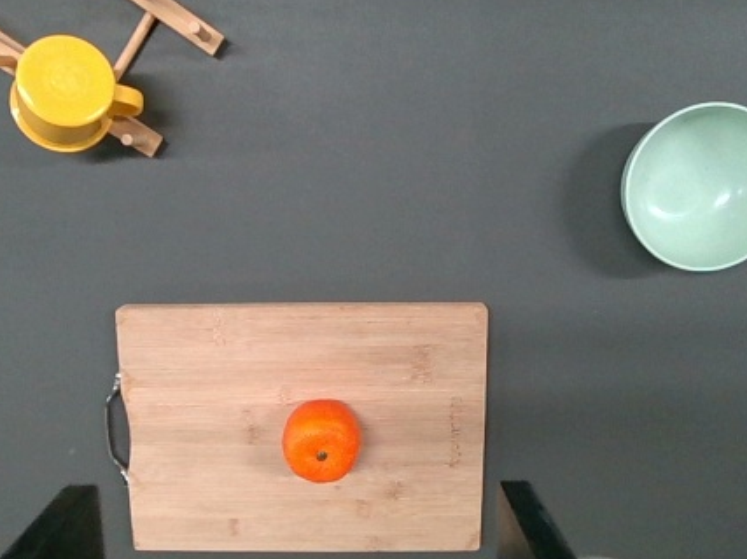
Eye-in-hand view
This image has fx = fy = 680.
How far does the TCP still need to travel forward to reach the level of the orange seen at <322, 439>? Reply in plain English.
Along the tool axis, the orange seen at <322, 439> sits beyond the tool tip by 38.9 centimeters.

Are the gripper and the orange seen at <322, 439> aligned to within 5 centimeters? Reply YES or NO.
NO

